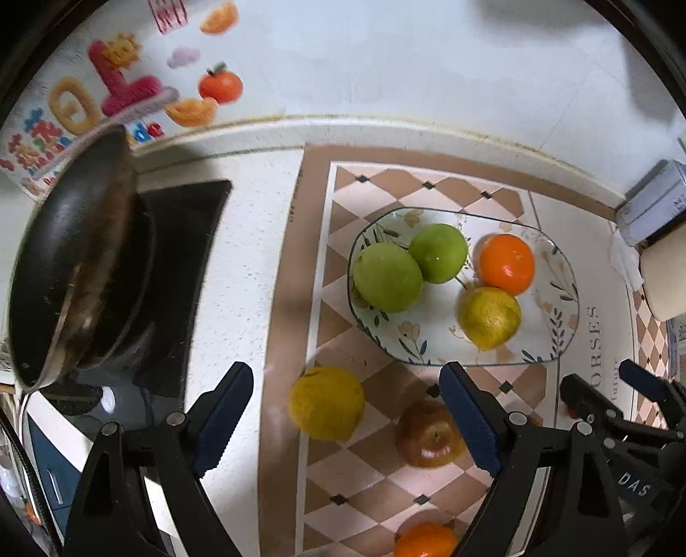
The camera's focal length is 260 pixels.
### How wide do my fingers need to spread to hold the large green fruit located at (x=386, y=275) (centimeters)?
5.8 centimeters or so.

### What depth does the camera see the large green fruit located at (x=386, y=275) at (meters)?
The large green fruit located at (x=386, y=275) sits about 0.200 meters away.

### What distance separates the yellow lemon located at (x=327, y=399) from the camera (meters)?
It's about 0.176 meters away.

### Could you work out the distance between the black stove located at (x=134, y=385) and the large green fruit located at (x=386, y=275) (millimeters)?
That's roughly 313 millimeters.

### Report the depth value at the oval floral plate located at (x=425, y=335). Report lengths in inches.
9.3 inches from the camera.

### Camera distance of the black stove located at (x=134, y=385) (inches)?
Somewhere near 8.9 inches.

